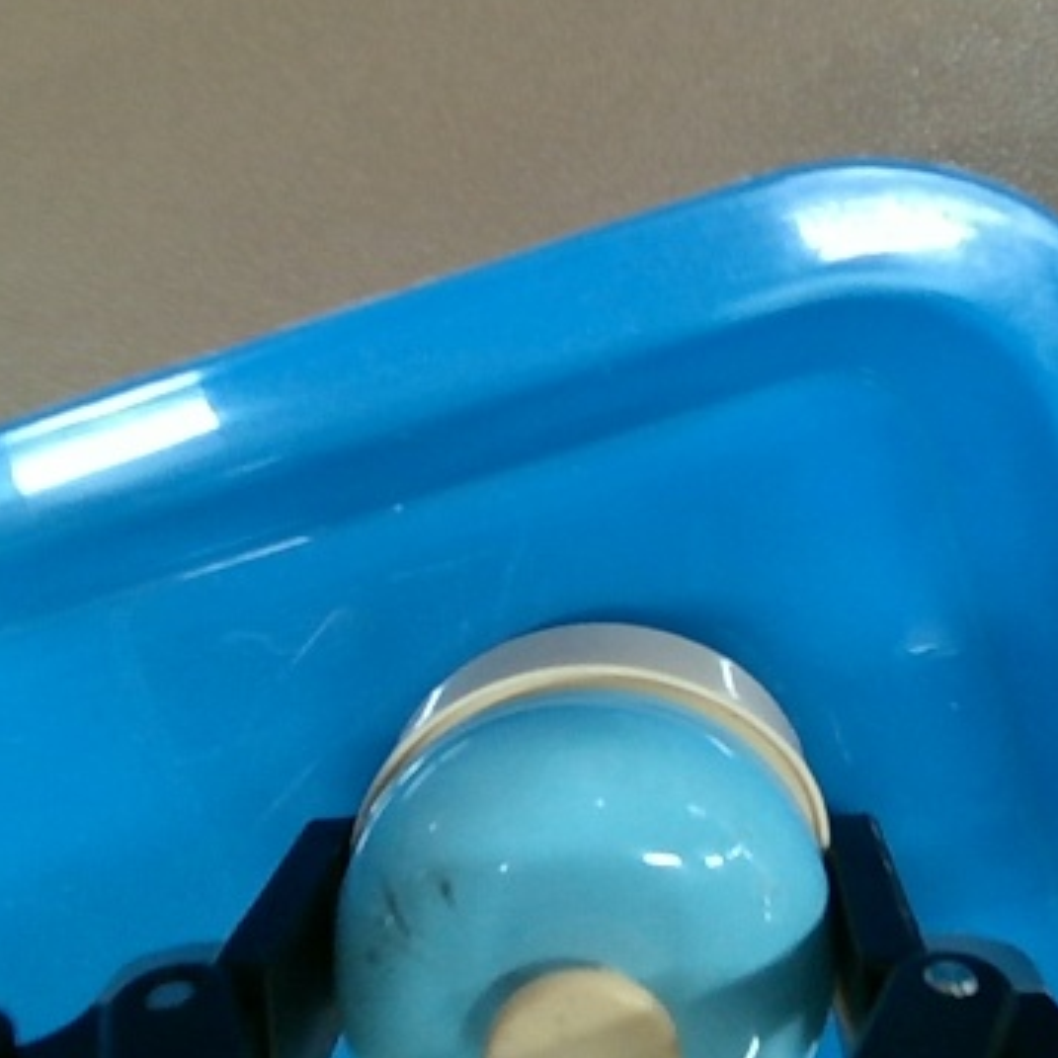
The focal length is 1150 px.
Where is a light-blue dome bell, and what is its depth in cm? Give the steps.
Position in the image: (585, 917)
Endpoints: (342, 887), (828, 887)
Size in pixels = 828 - 342 = 486 px
Physical size ≈ 5.4 cm
Depth = focal length · physical size / size in pixels = 1150 · 5.4 / 486 = 12.8 cm
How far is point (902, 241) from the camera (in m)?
0.118
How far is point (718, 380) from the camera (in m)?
0.141
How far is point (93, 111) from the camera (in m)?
0.153
